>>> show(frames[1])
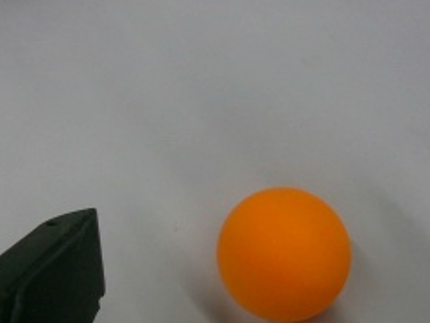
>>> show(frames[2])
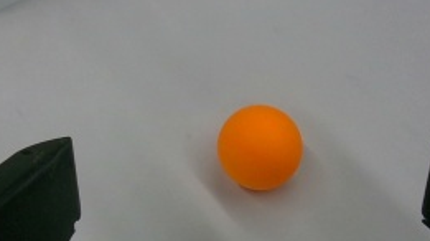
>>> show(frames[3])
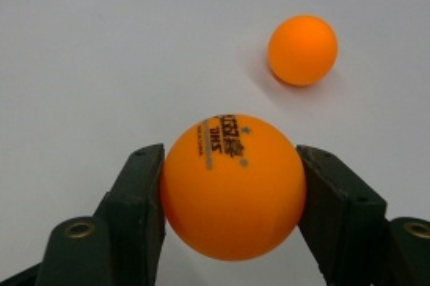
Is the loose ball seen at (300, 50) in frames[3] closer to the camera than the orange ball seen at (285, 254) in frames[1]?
Nope
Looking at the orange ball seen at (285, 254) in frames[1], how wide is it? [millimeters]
39
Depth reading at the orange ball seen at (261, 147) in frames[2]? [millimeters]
154
